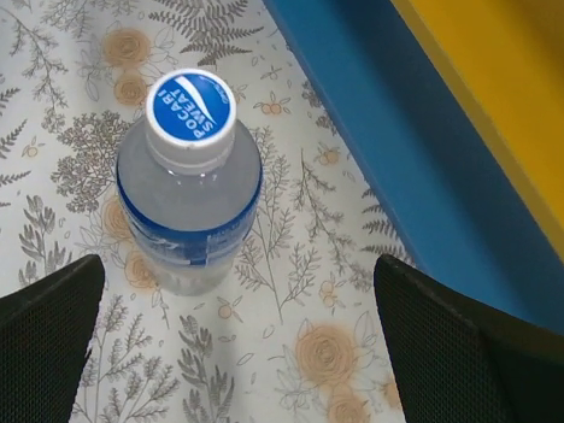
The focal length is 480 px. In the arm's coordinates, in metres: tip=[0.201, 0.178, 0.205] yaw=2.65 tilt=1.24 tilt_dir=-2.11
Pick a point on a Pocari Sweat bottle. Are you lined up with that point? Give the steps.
Pocari Sweat bottle: pixel (188, 169)
Going straight down, the gripper lands at: (205, 330)
Offset right in the picture ≈ -0.017 m
Offset up in the picture ≈ 0.033 m
Picture right, in the arm's axes = (cos(yaw), sin(yaw)) = (cos(2.65), sin(2.65)) = (-0.882, 0.472)
Picture up, in the arm's axes = (-sin(yaw), cos(yaw)) = (-0.472, -0.882)
Move = offset right × picture right + offset up × picture up = -0.017 × (-0.882, 0.472) + 0.033 × (-0.472, -0.882) = (-0.001, -0.037) m
New position = tip + move = (0.201, 0.178) + (-0.001, -0.037) = (0.200, 0.141) m
Length of the move = √((-0.001)² + (-0.037)²) = 0.037 m
Lined up (within 0.02 m)? 0.037 ≥ 0.02, so no
